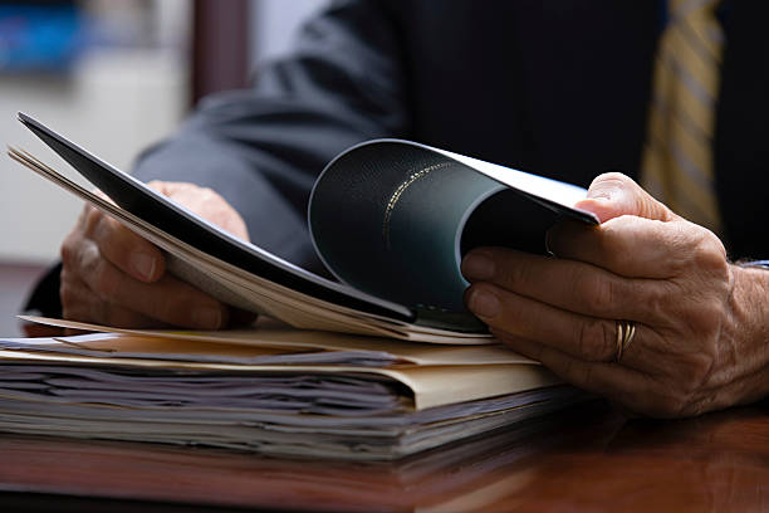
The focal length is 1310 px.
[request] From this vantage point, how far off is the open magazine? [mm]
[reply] ~642 millimetres
